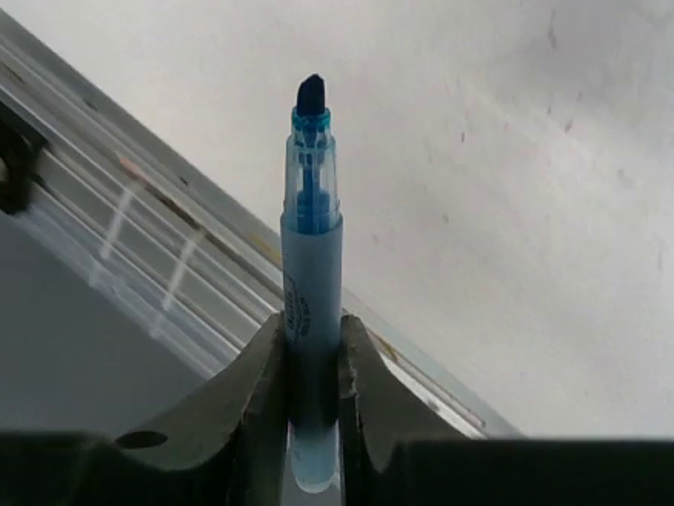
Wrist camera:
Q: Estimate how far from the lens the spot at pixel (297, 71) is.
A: It's roughly 27.1 centimeters from the lens.
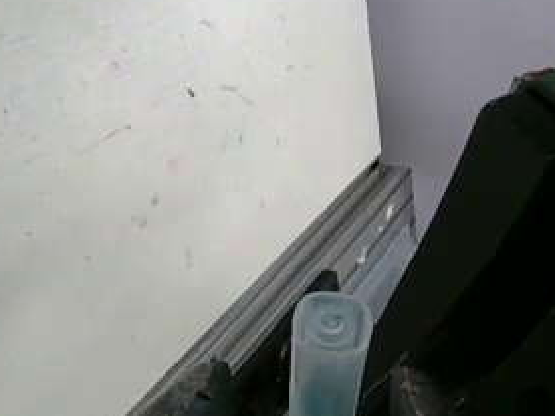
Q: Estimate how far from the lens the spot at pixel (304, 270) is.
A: It's roughly 65.0 centimeters from the lens.
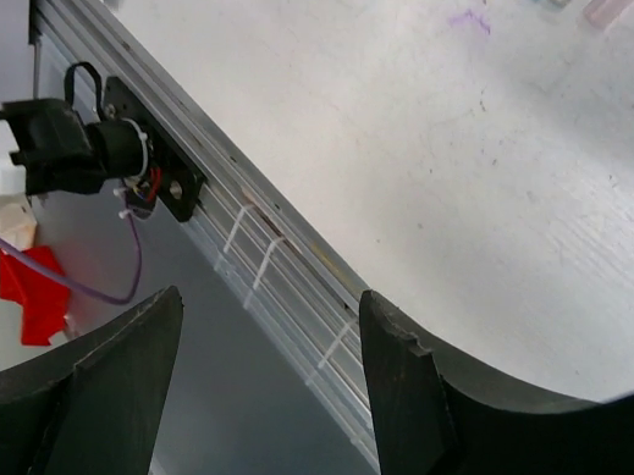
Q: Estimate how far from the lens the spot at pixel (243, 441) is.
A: It's roughly 54.9 centimeters from the lens.
